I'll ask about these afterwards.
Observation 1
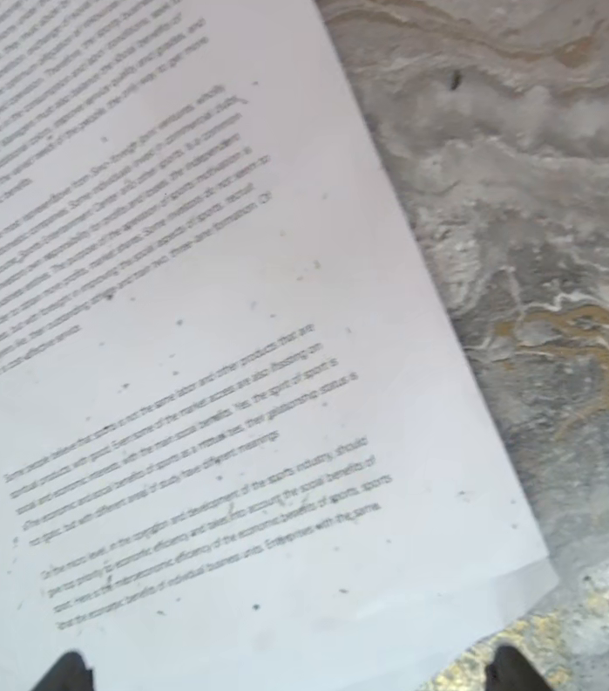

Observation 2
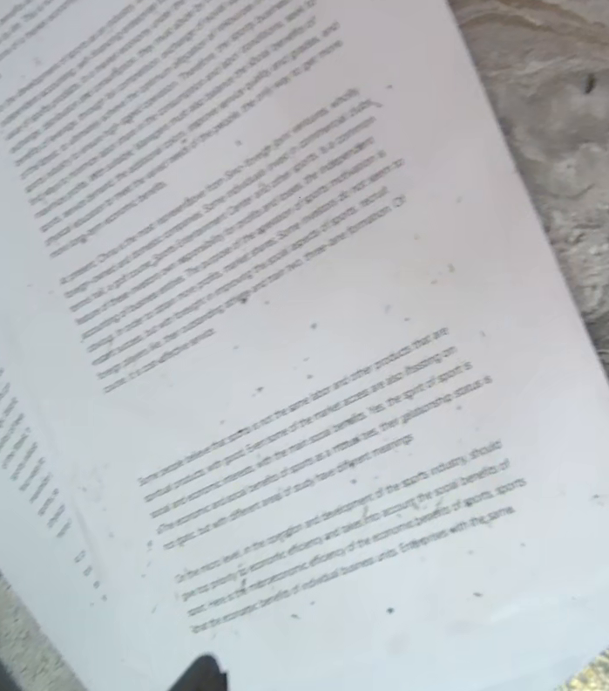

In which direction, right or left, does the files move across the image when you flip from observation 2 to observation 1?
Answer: Left
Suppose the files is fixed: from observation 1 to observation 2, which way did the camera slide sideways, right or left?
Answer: Left
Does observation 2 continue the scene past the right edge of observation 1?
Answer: No
